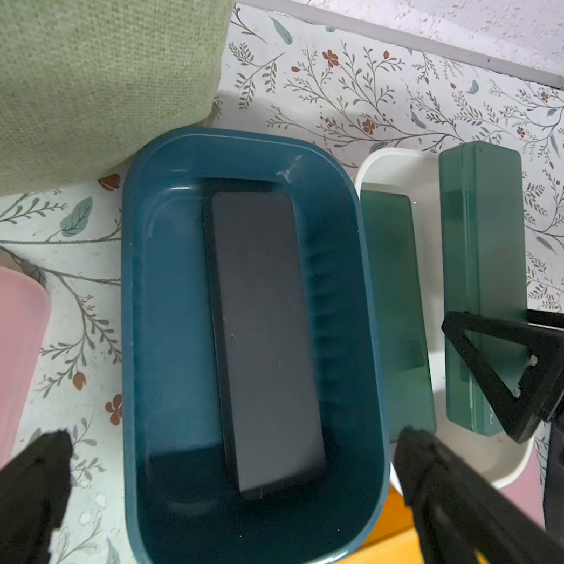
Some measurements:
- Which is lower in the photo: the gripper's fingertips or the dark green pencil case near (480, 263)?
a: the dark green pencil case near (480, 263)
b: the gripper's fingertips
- b
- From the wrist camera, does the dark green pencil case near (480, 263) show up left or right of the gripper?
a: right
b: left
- a
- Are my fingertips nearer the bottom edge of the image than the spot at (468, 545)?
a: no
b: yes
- a
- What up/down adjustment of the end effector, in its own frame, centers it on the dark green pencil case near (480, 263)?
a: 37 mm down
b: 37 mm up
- a
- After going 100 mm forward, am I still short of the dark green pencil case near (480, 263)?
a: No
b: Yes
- b
